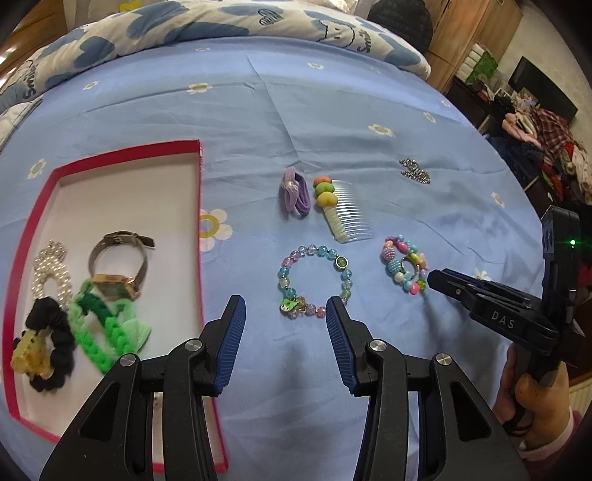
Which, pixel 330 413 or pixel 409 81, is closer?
pixel 330 413

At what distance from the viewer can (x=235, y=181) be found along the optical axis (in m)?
0.227

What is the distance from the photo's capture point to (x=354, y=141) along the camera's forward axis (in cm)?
31.3

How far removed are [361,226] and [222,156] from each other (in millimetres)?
172

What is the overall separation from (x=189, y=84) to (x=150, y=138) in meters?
0.177

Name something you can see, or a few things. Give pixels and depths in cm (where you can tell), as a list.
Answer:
- wristwatch (118, 268): 14.9 cm
- blue sheet (333, 110): 35.3 cm
- blue-and-white patterned quilt (221, 20)
- pastel bead bracelet (314, 281)
- pearl bracelet (50, 270)
- clear hair comb (343, 211)

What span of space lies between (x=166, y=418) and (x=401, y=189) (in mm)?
325

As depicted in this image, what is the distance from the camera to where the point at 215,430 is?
0.106 meters

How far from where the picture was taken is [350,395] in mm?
139

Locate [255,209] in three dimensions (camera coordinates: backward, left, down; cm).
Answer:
(-21.3, 3.8, -2.9)

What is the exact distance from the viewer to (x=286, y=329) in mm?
160

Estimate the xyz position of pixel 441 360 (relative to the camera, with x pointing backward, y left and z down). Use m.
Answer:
(-0.065, -0.055, 0.044)

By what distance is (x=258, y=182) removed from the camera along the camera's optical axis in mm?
232

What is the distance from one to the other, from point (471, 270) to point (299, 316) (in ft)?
0.771

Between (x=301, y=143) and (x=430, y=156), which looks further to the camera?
(x=430, y=156)

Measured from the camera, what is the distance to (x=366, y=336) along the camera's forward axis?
0.086 metres

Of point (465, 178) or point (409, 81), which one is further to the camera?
point (409, 81)

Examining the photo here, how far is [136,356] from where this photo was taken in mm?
63
